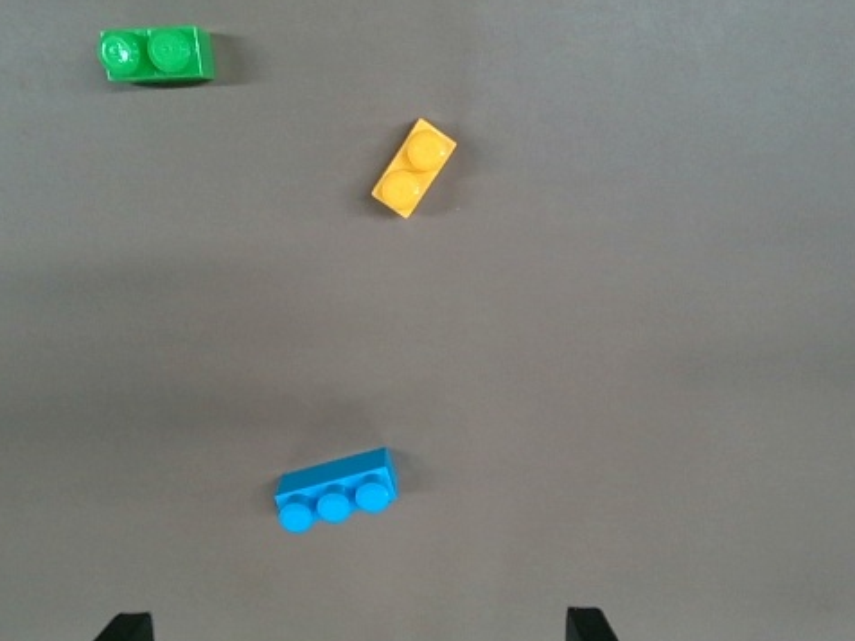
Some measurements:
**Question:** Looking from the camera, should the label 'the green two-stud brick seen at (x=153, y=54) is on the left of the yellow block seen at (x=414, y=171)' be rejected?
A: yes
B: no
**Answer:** B

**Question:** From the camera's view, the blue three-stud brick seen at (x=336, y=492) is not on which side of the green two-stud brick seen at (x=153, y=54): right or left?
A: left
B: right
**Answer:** A

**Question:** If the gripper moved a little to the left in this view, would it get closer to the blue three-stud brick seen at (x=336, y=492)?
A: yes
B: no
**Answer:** A

